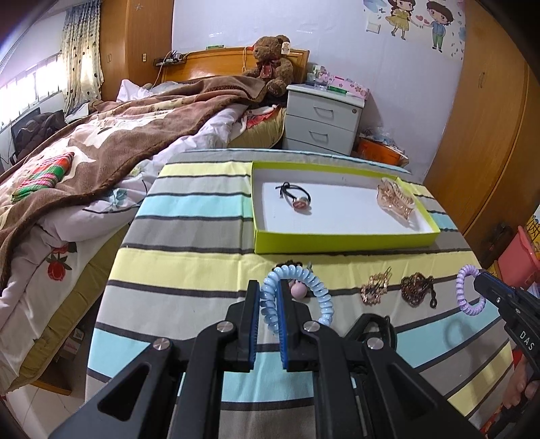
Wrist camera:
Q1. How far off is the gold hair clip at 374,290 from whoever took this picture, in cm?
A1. 19.4 centimetres.

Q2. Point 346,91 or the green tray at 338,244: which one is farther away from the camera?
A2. Point 346,91.

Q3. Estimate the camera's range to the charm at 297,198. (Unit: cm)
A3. 27.5 centimetres.

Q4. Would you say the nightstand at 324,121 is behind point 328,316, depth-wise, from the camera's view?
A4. Yes.

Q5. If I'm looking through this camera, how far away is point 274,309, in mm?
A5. 119 millimetres.

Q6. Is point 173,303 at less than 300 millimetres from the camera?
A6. Yes.

